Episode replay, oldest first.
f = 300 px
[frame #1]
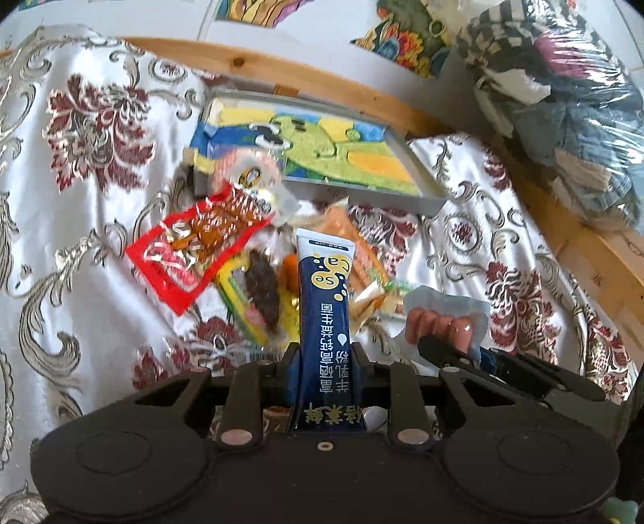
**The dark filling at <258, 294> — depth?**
Approximately 25.2 centimeters.

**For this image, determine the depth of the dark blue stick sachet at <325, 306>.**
Approximately 15.1 centimeters.

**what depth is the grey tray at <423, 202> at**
Approximately 40.6 centimeters.

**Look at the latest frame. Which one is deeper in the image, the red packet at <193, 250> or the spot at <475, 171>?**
The spot at <475, 171>.

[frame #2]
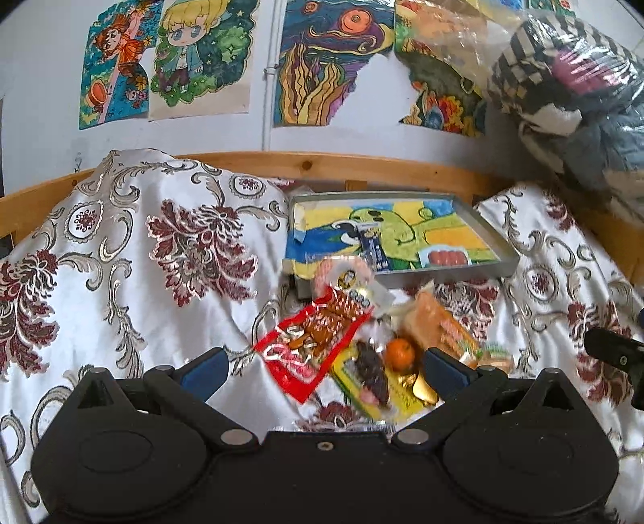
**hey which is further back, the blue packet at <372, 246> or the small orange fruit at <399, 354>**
The blue packet.

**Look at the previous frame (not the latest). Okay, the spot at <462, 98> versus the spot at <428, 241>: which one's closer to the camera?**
The spot at <428, 241>.

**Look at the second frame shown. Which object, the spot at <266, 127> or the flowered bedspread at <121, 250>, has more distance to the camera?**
The spot at <266, 127>.

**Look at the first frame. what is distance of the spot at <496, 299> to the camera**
Approximately 36.2 centimeters.

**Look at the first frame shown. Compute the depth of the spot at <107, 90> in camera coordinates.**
Approximately 22.9 centimeters.

